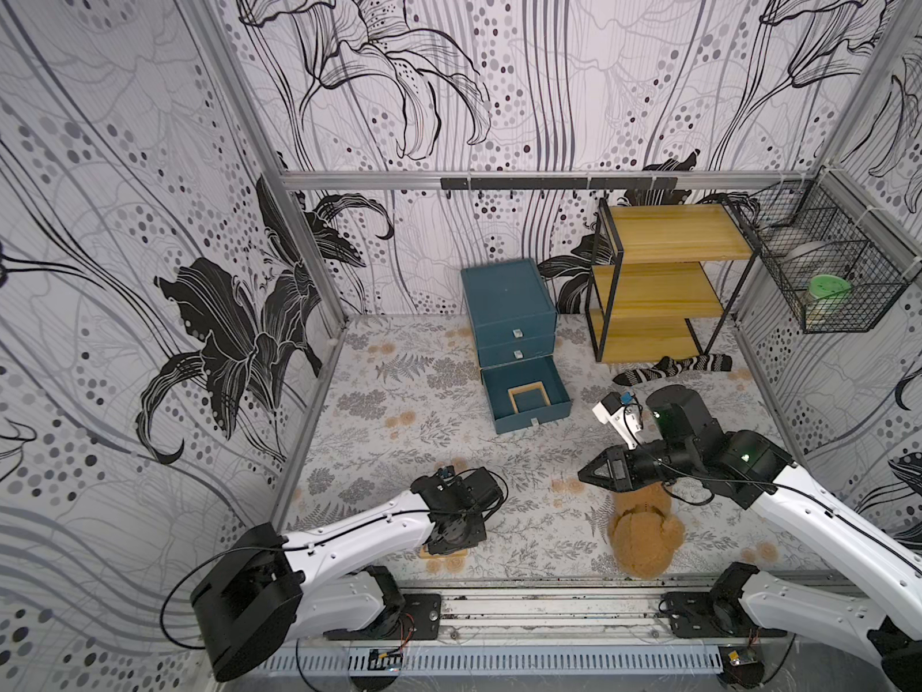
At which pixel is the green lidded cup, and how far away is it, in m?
(822, 286), 0.809 m
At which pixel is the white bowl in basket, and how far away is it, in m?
(818, 258), 0.805 m
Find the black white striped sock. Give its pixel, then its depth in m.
(666, 367), 1.094 m
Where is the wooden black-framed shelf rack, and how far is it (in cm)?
(649, 271), 113.6 cm
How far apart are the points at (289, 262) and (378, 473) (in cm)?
54.8
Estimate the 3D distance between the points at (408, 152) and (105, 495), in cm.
78.3
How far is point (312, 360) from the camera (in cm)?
111.8
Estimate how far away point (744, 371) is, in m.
1.114
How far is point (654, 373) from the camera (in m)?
1.072
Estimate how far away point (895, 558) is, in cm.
42.0
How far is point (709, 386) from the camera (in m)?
1.076
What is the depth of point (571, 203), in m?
1.011
